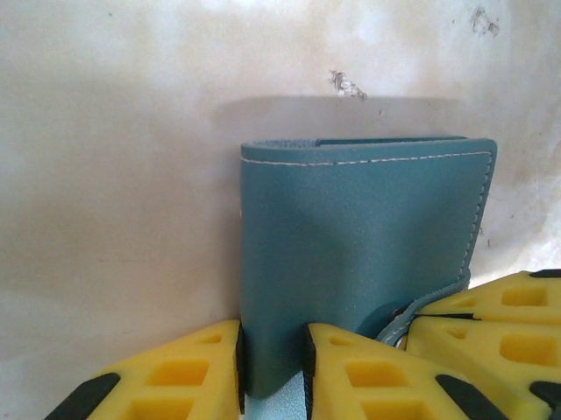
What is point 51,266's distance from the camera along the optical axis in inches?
2.72

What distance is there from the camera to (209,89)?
0.073m

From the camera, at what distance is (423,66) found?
98 mm

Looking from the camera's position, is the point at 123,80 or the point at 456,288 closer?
the point at 123,80

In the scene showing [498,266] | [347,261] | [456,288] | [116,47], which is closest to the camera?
[116,47]

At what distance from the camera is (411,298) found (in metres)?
0.102

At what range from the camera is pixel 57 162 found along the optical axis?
65 mm

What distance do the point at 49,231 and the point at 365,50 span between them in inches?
3.30

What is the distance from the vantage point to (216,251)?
0.278ft

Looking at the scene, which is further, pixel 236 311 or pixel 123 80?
pixel 236 311

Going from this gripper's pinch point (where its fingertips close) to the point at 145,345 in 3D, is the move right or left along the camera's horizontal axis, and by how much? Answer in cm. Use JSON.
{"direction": "left", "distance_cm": 3.2}

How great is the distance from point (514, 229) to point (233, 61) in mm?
137

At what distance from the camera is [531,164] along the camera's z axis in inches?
5.36

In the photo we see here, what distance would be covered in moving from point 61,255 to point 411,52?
100mm

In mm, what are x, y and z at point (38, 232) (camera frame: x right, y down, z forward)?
(-46, 4, 66)

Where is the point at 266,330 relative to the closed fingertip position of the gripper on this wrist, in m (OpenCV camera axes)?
(-0.003, -0.006, -0.011)

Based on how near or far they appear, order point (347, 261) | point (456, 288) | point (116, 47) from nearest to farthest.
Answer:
point (116, 47)
point (347, 261)
point (456, 288)

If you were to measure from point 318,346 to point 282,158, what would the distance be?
41 millimetres

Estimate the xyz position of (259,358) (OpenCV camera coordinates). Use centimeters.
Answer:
(-0.4, 3.6, 8.5)

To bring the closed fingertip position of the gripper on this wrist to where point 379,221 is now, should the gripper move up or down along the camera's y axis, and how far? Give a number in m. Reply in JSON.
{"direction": "up", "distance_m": 0.032}

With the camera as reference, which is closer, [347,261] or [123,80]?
[123,80]

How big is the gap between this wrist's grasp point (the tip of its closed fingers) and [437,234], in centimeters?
5.4

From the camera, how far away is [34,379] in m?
0.074

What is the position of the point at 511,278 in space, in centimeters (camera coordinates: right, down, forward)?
(7.0, 1.9, 10.1)

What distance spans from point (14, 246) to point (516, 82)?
0.501ft

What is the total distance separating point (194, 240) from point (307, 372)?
0.147 ft

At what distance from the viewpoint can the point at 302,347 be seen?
89mm
